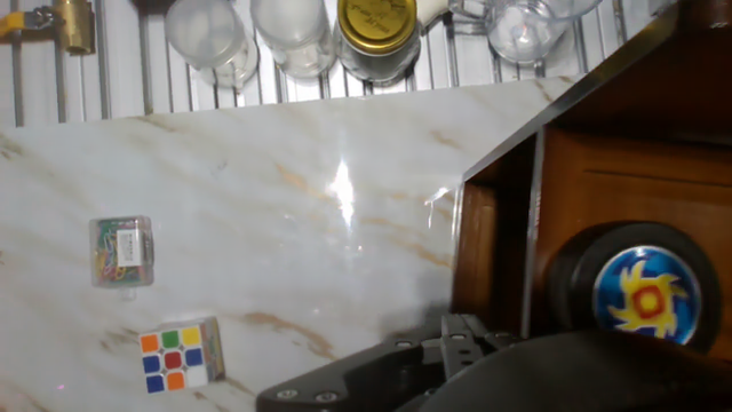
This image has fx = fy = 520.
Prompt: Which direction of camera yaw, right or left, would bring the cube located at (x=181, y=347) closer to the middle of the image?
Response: left

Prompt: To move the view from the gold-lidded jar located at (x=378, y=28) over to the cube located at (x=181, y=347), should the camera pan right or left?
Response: left

